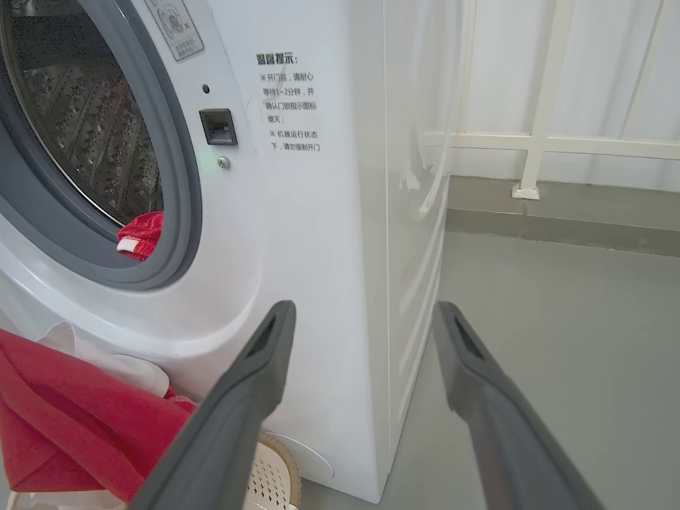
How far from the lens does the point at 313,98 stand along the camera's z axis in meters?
0.182

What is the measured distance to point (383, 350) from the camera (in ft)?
1.018

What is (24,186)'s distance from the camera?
0.418 m

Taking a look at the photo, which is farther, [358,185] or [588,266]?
[588,266]

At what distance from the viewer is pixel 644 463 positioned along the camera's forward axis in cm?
44.8

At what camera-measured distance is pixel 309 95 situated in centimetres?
18.2

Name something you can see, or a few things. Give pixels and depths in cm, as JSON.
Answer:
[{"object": "white railing", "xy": [537, 141], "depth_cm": 101.2}]

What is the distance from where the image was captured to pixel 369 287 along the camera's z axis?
0.246m

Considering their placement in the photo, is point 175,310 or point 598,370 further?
point 598,370

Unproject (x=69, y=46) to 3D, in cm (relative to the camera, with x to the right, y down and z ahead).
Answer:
(-39.6, -30.6, 52.8)

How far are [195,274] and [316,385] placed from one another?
15.6 cm

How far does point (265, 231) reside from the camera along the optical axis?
24.0cm

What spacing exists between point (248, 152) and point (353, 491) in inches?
16.79

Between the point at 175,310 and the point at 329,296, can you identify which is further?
the point at 175,310

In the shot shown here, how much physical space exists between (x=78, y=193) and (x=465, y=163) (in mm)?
1103

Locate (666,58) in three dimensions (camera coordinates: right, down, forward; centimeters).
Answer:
(87.6, -53.3, 89.8)

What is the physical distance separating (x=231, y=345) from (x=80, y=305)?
0.858 feet

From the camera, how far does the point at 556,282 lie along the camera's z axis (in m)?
0.831
